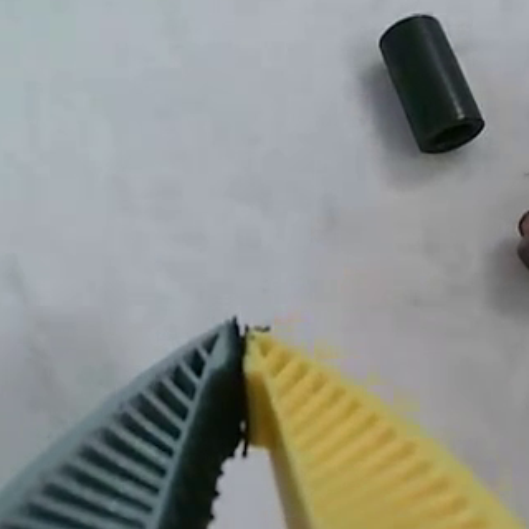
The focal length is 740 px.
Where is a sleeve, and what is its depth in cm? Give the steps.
Pixel: (430, 85)
Opposite edges: (404, 18), (456, 147)
Size in pixels = √((456 − 404)² + (147 − 18)²) = 139 px
Real size ≈ 3.8 cm
Distance from the camera = focal length × real size / size in pixels = 740 × 3.8 / 139 = 20.2 cm
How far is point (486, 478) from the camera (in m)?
0.17
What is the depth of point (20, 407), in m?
0.18
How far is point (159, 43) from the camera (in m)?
0.23
